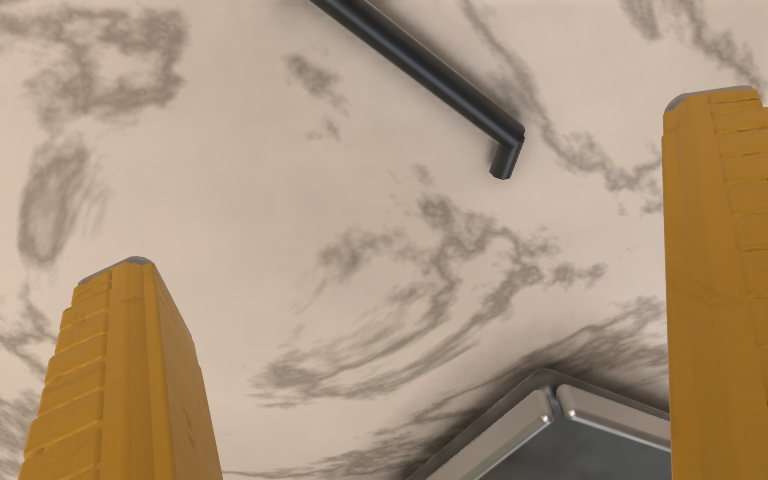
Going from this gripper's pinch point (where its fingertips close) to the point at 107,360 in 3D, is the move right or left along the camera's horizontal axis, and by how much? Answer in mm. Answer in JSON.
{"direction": "left", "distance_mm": 55}

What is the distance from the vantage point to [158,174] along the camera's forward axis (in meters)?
0.285

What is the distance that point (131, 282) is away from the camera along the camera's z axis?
154 mm

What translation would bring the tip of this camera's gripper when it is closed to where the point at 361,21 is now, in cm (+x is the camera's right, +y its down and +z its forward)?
(-1.4, -7.2, 6.6)

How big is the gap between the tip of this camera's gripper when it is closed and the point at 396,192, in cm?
13.6

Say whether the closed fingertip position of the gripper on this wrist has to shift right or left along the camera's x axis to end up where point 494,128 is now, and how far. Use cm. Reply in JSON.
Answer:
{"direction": "right", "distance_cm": 3.7}

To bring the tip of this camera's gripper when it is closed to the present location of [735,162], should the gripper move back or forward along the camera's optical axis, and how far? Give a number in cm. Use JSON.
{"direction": "back", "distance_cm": 5.3}

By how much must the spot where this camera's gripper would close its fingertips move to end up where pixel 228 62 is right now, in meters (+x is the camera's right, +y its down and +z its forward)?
(-0.064, -0.063, 0.086)

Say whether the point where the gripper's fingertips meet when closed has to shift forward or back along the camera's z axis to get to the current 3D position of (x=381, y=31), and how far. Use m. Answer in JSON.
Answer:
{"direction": "forward", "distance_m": 0.070}

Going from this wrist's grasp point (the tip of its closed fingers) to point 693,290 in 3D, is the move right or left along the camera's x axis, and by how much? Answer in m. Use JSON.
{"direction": "right", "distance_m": 0.035}

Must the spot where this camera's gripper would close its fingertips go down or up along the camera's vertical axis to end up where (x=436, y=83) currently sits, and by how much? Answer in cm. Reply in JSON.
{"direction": "up", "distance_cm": 5.5}

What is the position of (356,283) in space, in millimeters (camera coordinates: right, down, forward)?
(-13, 21, 339)

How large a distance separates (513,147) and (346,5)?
91mm

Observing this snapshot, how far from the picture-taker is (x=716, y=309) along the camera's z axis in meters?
0.085

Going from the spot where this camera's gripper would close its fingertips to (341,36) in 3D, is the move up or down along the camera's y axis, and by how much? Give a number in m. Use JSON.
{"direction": "up", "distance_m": 0.072}

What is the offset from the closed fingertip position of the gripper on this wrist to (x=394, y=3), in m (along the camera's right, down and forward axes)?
(-0.003, -0.082, 0.077)

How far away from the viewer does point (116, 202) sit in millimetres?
292

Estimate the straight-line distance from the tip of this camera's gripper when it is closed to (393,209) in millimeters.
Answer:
142
